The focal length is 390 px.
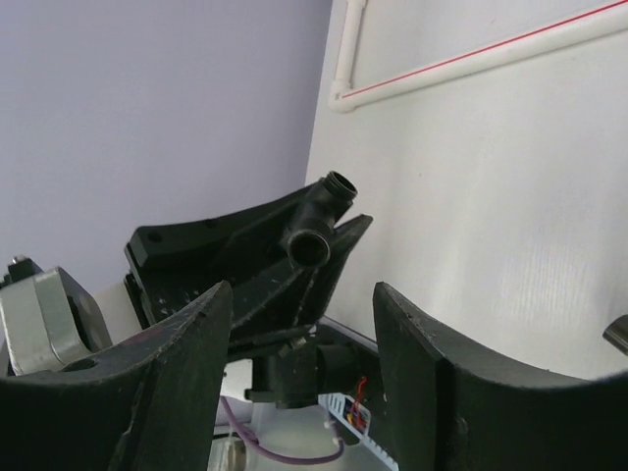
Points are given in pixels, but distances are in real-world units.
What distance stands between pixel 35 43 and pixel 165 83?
182 millimetres

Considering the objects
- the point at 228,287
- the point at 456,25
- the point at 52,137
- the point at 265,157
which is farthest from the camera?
the point at 265,157

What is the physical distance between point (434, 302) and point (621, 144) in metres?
0.223

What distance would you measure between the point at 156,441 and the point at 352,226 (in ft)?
0.517

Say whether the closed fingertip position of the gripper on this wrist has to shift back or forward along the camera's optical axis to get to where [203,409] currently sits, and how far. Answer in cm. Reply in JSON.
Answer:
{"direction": "back", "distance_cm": 4.5}

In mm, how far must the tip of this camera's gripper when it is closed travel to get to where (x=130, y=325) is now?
123

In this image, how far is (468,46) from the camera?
431mm

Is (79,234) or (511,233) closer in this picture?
(511,233)

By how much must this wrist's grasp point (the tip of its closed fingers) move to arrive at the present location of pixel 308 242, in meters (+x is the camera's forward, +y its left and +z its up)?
(0.024, -0.001, 0.018)

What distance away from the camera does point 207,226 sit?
220 mm

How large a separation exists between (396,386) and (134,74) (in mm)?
684

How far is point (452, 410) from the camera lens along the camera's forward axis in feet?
0.225

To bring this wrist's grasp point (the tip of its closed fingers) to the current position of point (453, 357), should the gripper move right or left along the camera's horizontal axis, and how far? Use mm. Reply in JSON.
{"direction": "right", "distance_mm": 33}

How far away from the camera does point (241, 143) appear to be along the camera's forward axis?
73.1cm

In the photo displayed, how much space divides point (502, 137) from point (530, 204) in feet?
0.253

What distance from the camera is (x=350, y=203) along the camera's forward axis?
0.689 feet

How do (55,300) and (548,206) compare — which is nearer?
(55,300)

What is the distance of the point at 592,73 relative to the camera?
0.316 metres

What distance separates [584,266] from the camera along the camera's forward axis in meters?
0.304

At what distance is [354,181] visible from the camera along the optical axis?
59.0 cm

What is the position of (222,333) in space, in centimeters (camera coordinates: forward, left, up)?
(12.6, 3.0, -3.1)

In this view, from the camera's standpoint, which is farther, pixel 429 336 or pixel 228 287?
pixel 228 287

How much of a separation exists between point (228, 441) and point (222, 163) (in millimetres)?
545

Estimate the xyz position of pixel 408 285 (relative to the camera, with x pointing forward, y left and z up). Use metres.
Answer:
(0.466, -0.115, -0.056)

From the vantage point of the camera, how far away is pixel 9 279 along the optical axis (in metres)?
0.153

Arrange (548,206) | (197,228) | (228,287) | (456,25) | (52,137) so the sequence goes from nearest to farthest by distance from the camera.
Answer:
(228,287) < (197,228) < (548,206) < (456,25) < (52,137)

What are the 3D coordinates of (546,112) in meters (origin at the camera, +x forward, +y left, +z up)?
(0.346, -0.211, 0.115)
